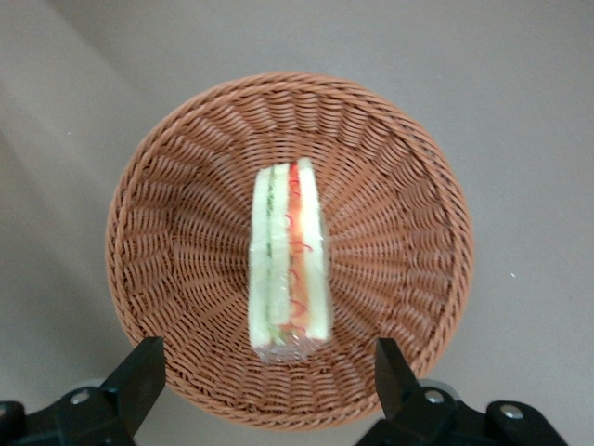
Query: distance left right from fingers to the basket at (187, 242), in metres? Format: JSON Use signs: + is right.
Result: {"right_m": -0.089}
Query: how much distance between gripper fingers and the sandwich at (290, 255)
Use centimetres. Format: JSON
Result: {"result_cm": 8.6}
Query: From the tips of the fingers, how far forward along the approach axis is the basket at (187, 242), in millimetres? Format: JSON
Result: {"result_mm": 169}
